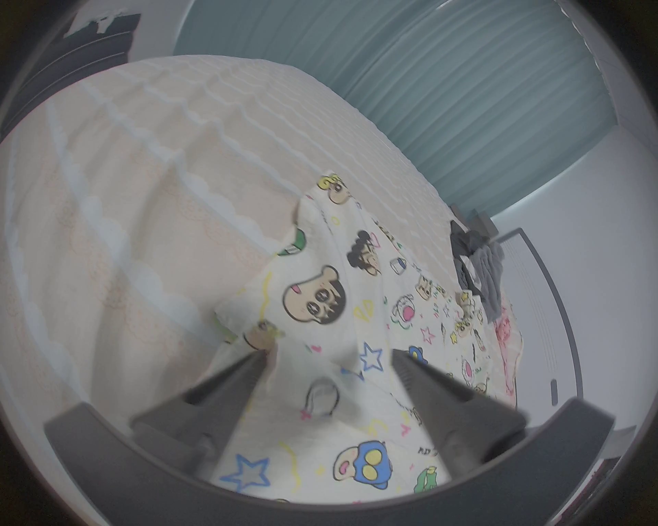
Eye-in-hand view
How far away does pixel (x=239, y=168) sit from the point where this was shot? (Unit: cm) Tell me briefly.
That's 14.9 cm.
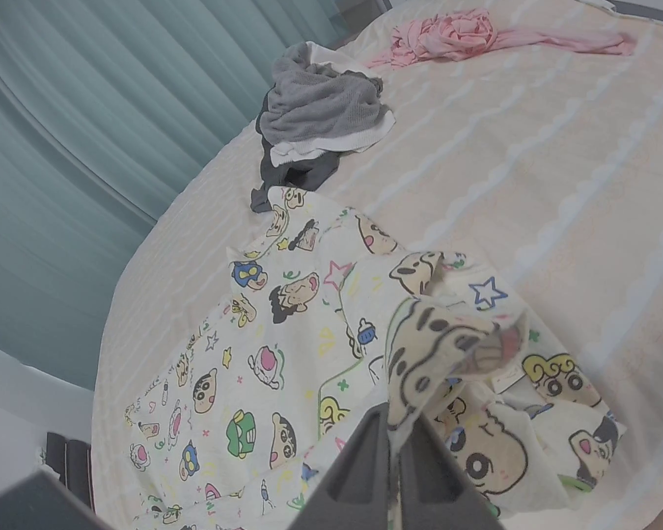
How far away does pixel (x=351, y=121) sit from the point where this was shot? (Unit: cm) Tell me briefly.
That's 32.9 cm.
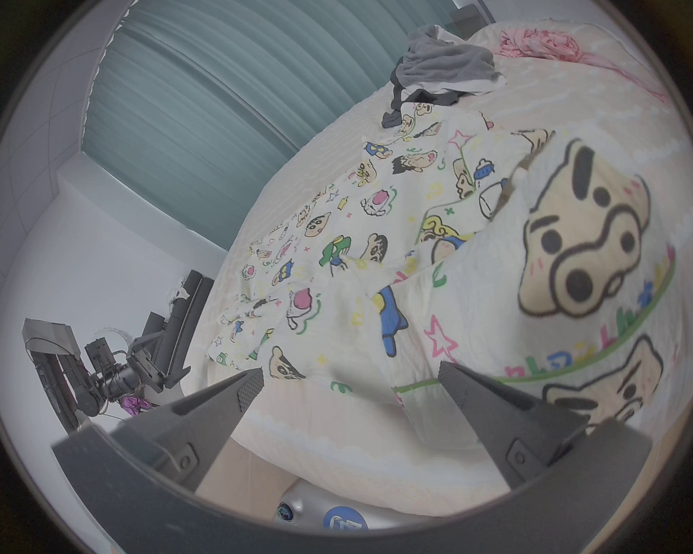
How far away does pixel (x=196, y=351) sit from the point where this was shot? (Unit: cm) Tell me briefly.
That's 48.8 cm.
